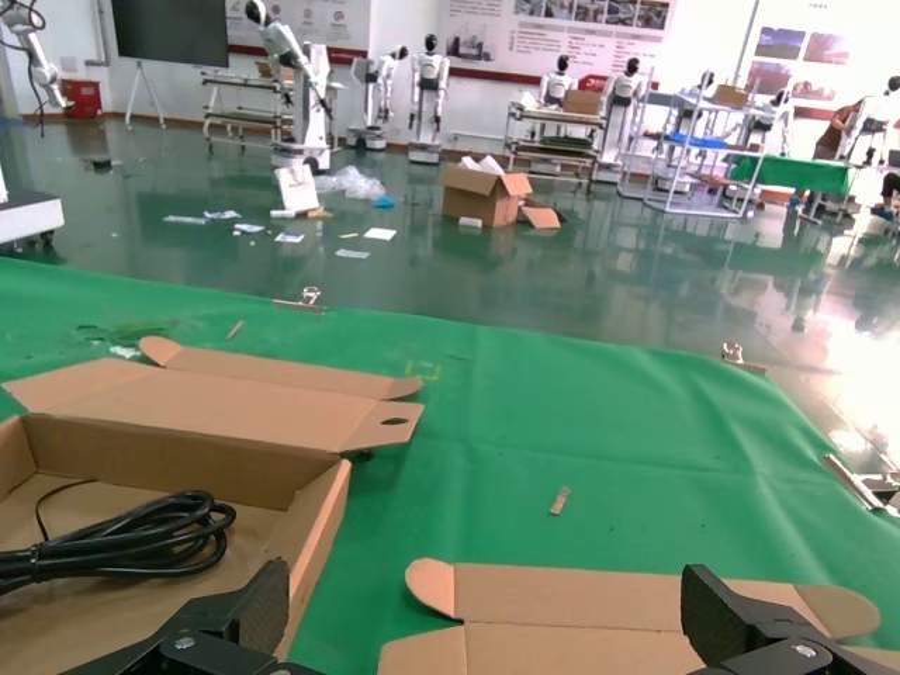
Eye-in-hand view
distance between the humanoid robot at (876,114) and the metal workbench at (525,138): 311.8 cm
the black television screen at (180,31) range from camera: 581.1 cm
